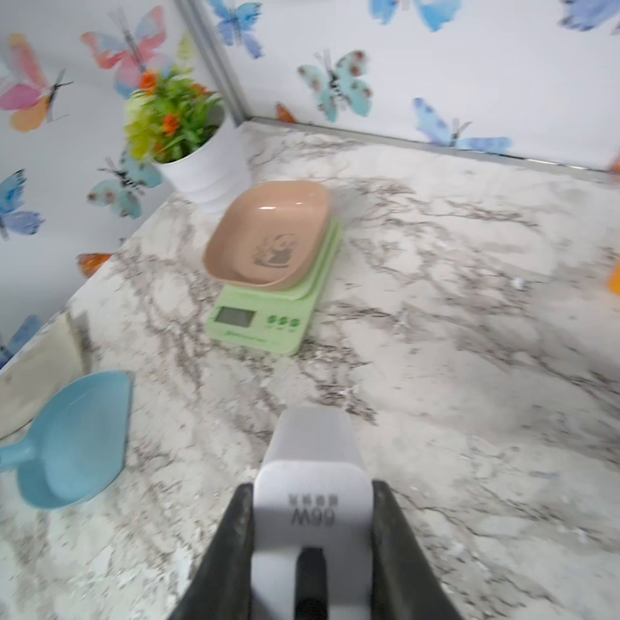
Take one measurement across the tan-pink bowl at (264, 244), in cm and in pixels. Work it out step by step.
True size ≈ 13.2 cm
Edge pixels: (248, 287), (288, 181)
Apparent size = sqrt((288 - 248)^2 + (287 - 181)^2) = 113 px
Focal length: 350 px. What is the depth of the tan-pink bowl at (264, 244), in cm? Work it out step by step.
Depth = focal length * true size / apparent size = 350 * 13.2 / 113 = 40.9 cm
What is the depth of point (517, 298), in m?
0.325
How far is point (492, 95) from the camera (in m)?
0.405
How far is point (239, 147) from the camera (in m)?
0.510
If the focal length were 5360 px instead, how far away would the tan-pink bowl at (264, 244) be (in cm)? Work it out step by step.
Depth = focal length * true size / apparent size = 5360 * 13.2 / 113 = 626.1 cm
